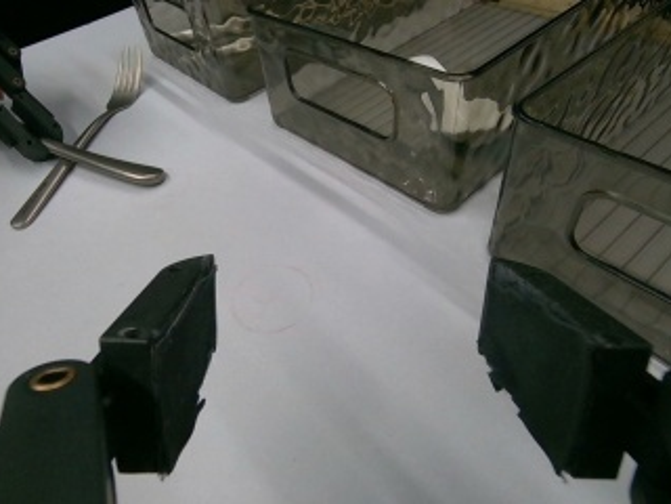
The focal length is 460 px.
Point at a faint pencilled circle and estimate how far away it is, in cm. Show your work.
Location: (275, 292)
Endpoints: (233, 300), (311, 300)
Apparent size = 311 - 233 = 78 px
Physical size: about 3.8 cm
Distance from the camera = focal length * physical size / apparent size = 460 * 3.8 / 78 = 22.4 cm
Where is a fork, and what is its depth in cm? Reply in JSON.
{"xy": [126, 87], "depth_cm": 38.4}
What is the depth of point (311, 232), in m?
0.24
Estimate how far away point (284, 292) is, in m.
0.22
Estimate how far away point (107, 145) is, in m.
0.33
